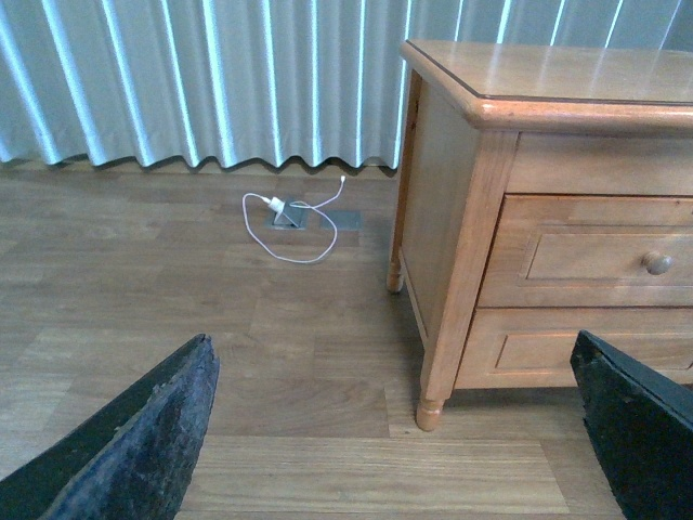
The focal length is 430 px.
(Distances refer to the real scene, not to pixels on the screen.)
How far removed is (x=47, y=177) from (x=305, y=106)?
0.920 metres

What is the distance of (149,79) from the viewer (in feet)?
4.207

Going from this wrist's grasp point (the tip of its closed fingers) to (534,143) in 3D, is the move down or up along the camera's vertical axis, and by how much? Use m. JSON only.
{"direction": "up", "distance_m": 0.136}

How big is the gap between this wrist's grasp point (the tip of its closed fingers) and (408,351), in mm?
760

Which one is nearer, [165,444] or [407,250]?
[165,444]

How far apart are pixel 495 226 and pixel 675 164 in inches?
7.14

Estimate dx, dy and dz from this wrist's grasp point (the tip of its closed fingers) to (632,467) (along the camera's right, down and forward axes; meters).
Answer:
(0.046, 0.017, -0.020)

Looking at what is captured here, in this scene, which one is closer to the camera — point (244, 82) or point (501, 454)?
point (501, 454)

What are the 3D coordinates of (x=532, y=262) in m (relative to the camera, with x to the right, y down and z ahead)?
(0.211, -0.004, 0.488)

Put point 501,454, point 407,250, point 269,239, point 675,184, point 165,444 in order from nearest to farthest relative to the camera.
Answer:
1. point 165,444
2. point 675,184
3. point 501,454
4. point 407,250
5. point 269,239

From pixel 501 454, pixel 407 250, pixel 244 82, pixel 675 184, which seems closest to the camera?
pixel 675 184

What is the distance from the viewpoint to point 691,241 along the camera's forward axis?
48.2cm

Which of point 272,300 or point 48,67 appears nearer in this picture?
point 272,300

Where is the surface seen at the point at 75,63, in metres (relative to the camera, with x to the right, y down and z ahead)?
(-0.794, -0.595, 1.256)

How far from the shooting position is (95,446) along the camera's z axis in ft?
0.211

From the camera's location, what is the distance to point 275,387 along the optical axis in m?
0.761

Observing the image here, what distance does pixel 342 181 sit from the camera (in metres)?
1.499

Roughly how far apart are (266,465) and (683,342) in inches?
23.73

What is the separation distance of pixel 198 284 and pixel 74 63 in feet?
2.705

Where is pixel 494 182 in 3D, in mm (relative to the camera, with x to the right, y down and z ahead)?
(145, -82, 423)

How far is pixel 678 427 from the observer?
0.072 m

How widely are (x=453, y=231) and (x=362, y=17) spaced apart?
1022 mm

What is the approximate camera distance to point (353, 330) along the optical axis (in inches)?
34.87

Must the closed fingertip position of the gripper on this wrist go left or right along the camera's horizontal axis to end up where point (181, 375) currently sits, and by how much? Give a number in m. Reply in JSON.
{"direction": "left", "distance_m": 0.040}

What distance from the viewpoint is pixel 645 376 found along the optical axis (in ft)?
0.266

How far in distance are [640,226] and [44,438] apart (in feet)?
2.845

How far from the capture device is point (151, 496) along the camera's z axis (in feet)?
0.248
